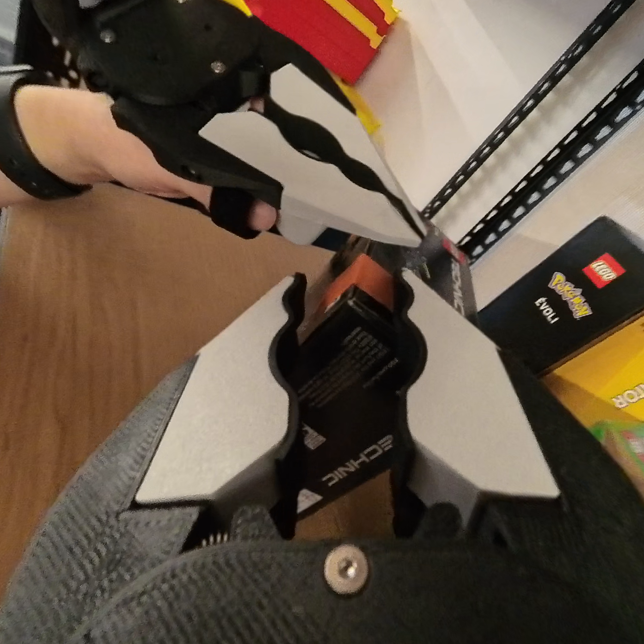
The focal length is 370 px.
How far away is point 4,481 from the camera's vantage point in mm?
204

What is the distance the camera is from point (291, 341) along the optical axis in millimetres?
110

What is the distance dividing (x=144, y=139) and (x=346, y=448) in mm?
151

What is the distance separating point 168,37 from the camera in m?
0.158

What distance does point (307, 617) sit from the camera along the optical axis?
0.047 m

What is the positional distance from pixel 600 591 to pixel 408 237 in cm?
13.4

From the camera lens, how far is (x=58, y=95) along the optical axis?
8.03 inches

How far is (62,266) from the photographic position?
11.64 inches

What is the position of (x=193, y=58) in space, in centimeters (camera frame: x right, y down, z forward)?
(-5.3, -11.1, 15.8)

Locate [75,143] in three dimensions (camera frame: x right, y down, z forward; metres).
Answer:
(-0.130, -0.097, 0.208)

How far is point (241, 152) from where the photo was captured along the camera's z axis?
151 millimetres

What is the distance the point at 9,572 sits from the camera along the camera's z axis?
0.613ft

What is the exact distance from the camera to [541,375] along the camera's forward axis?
292 millimetres

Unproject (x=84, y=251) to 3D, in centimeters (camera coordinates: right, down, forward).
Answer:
(-18.7, -5.8, 31.4)

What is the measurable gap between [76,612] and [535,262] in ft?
2.106
